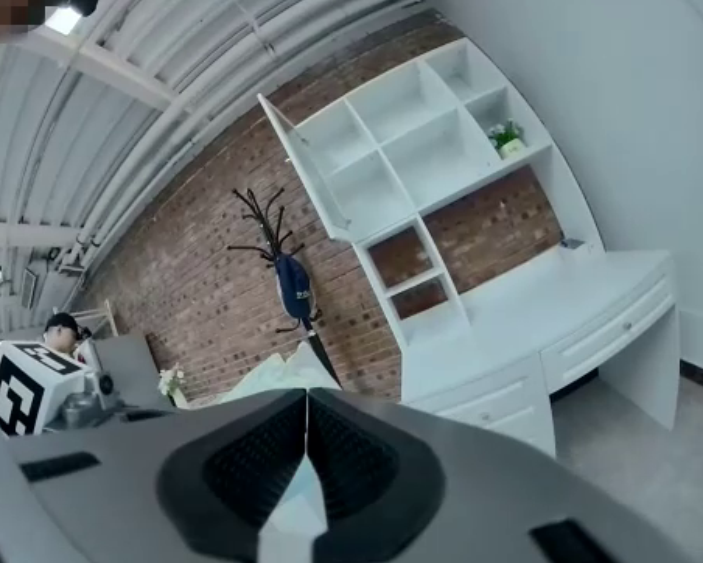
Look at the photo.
Prompt: Taking 2 metres as the threshold, is the surface at (325, 170) beyond it from the camera?
Response: no

Prompt: Say how much deeper the surface at (360, 73) sits than the surface at (257, 61). Measure in m.
Response: 0.19 metres

Prompt: Work out how far the surface at (459, 145) is from the camera's viewpoint. Measure in m.
Response: 1.04 metres

